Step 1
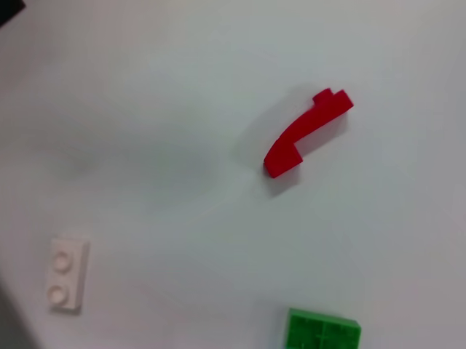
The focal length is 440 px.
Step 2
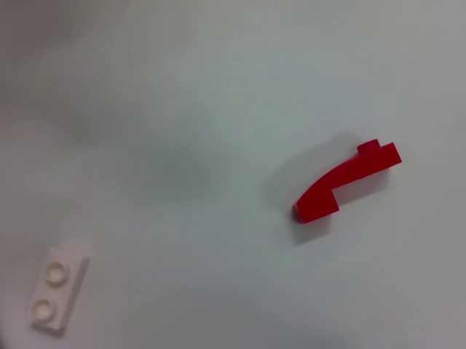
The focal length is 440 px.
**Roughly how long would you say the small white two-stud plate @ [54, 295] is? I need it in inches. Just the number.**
1.5

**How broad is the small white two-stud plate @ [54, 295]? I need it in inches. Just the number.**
0.7

